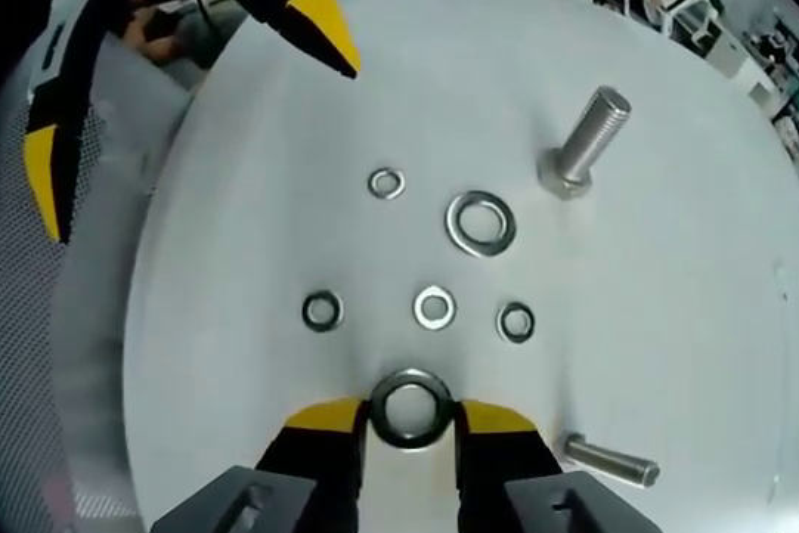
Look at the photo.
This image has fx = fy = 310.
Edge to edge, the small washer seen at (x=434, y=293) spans 18 mm.
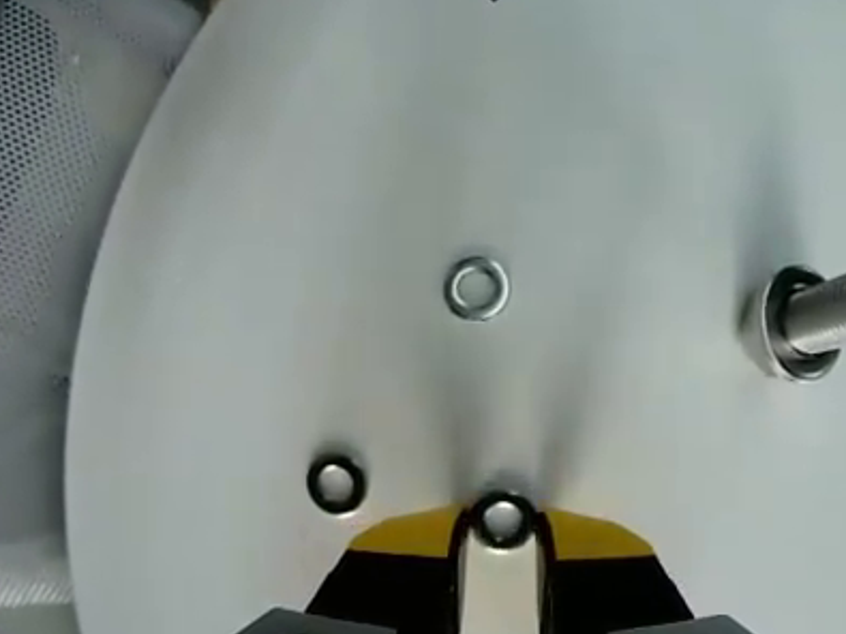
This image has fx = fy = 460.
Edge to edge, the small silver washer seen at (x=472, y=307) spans 18 mm.
